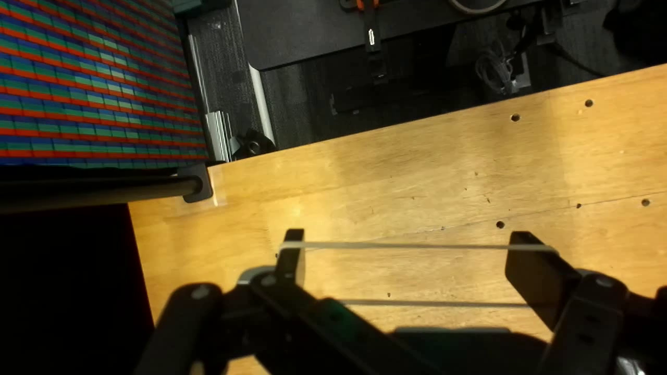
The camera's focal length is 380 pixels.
Input: Quick one: pixel column 635, row 100 or pixel column 255, row 42, which is farther out from the camera?
Output: pixel column 255, row 42
Input: Pixel column 471, row 137 or pixel column 408, row 96: which one is nearer the camera?
Output: pixel column 471, row 137
Input: which is deeper pixel column 556, row 94 or pixel column 265, row 140
Output: pixel column 265, row 140
Input: Tell me how far into the scene the pale elastic located at column 407, row 245 sits, measured from the camera. Report lengths in cm.
Output: 49.6 centimetres
Input: Please report the distance between the lens and pixel column 381, row 241. Report lengths in cm.
Output: 51.1 centimetres
